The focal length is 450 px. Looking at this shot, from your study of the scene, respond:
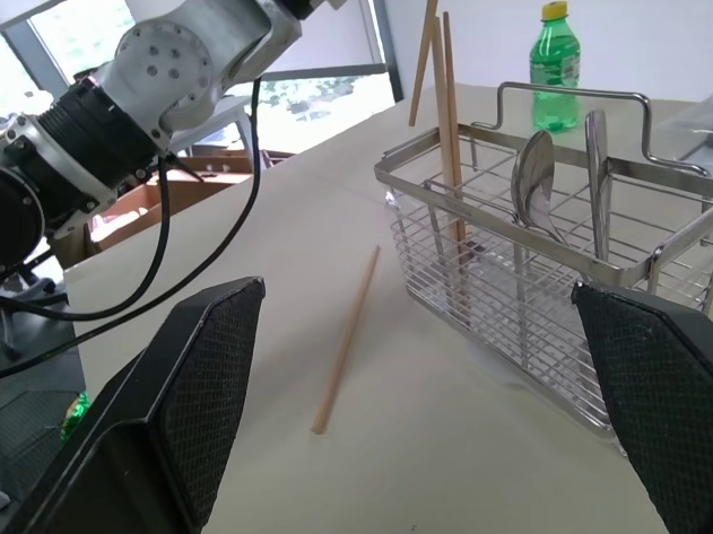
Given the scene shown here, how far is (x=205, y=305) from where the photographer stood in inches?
2.98

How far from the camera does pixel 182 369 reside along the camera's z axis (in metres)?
0.063

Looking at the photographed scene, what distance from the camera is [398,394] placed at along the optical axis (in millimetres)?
337

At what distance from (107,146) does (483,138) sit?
251mm

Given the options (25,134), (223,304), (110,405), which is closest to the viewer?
(110,405)

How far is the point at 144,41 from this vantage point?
247mm

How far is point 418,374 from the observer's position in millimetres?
348

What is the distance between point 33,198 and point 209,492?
245mm

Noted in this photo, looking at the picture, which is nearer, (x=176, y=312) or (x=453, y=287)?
(x=176, y=312)

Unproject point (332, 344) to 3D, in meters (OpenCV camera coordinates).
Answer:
(-0.021, 0.069, 0.397)

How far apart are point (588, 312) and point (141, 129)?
0.257m

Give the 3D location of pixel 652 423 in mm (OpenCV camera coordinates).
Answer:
(49, 26, 73)

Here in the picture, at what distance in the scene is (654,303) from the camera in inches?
3.04

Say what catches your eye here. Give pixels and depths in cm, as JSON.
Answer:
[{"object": "metal spoon", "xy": [537, 186], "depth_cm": 23.9}]

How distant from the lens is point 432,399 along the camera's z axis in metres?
0.327

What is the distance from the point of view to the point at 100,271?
0.624m

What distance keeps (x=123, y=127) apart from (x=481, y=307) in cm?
27.2

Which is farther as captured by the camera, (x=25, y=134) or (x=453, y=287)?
(x=453, y=287)
